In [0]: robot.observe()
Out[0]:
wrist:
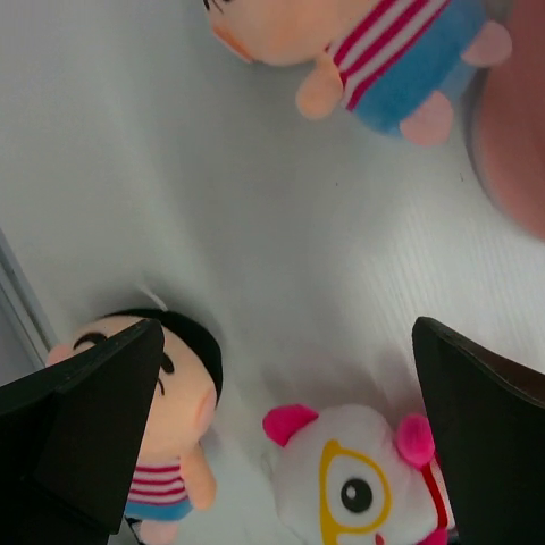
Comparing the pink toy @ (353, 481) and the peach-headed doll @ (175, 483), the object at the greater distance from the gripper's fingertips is the peach-headed doll.
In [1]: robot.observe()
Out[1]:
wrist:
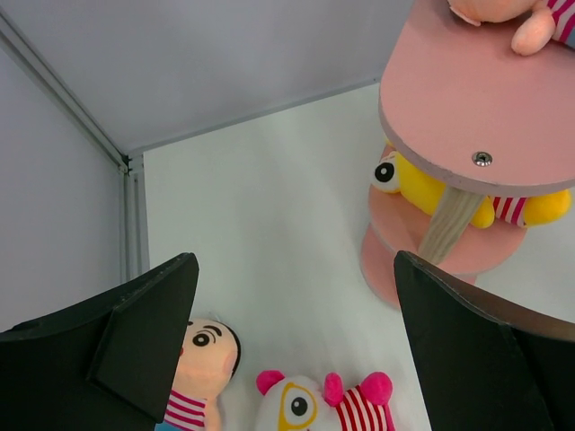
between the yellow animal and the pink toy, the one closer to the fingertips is the yellow animal.
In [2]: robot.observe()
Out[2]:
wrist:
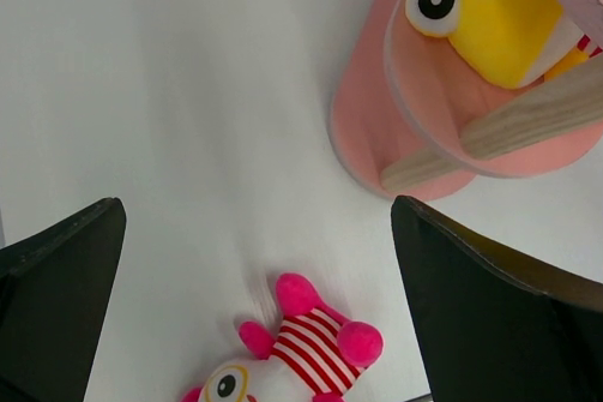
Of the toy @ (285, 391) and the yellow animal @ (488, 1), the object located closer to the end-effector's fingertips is the yellow animal.
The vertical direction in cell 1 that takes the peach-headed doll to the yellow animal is up.
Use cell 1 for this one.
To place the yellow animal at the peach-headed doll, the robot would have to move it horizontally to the left in the image.
